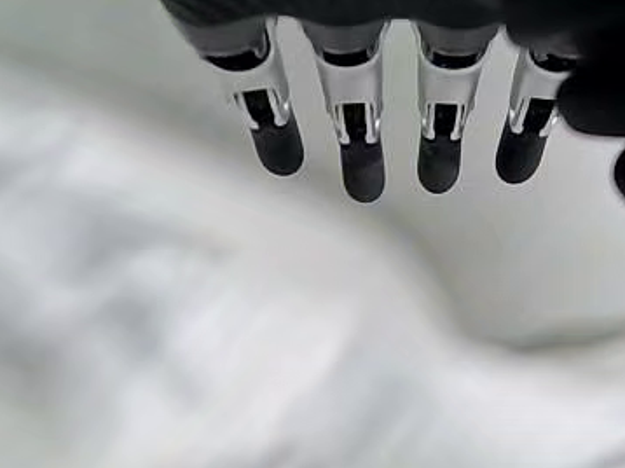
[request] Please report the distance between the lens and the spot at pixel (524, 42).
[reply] 64 mm
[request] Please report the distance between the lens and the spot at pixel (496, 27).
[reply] 106 mm
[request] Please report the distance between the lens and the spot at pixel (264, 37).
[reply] 114 mm
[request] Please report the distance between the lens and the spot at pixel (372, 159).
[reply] 186 mm
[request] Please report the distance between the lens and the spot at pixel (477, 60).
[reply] 136 mm
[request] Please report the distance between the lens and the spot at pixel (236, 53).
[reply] 115 mm
